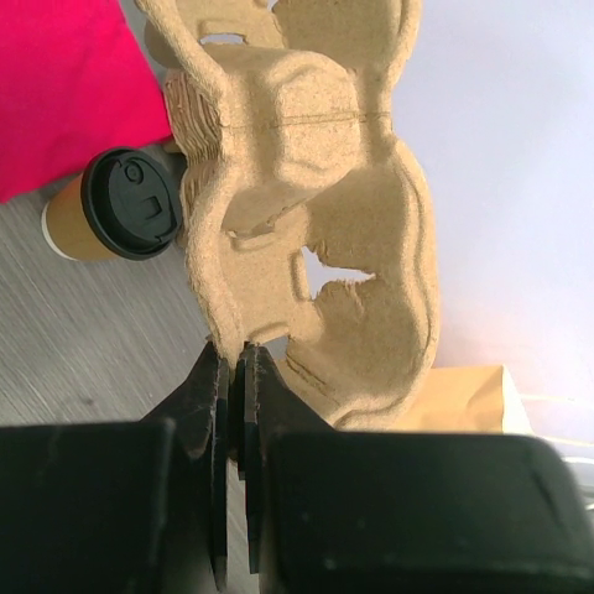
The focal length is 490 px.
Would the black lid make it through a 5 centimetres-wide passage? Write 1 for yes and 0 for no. 0
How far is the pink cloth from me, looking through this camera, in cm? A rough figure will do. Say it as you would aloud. Forty centimetres
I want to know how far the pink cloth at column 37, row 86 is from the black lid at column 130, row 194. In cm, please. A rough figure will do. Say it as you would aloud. Fourteen centimetres
